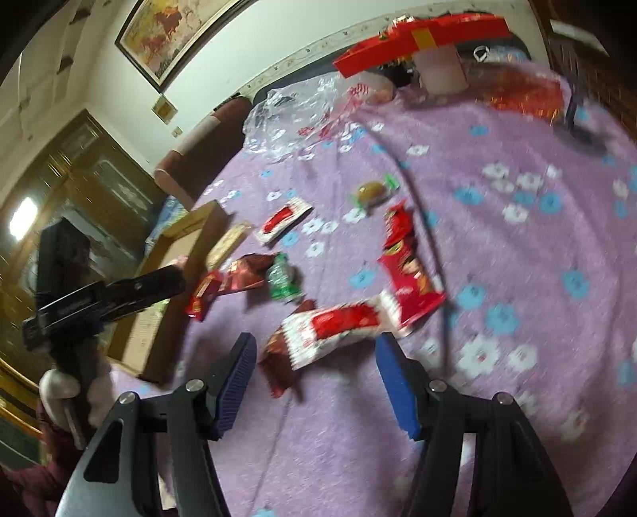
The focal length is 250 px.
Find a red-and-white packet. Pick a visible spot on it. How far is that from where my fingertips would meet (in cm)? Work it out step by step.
Where the fingertips would meet: pixel (316, 341), depth: about 12.9 cm
Red-and-white packet: pixel (295, 208), depth: about 28.3 cm
Forward = object depth - fingertip depth = 28.3 - 12.9 = 15.4 cm
Right of the fingertips: about -2.4 cm
Down from the fingertips: about -11.4 cm
Straight-line distance = sqrt(forward^2 + right^2 + down^2) = sqrt(15.4^2 + (-2.4)^2 + (-11.4)^2) = 19.3 cm
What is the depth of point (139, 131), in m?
2.032
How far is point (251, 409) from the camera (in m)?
0.167
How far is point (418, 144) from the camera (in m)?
0.244
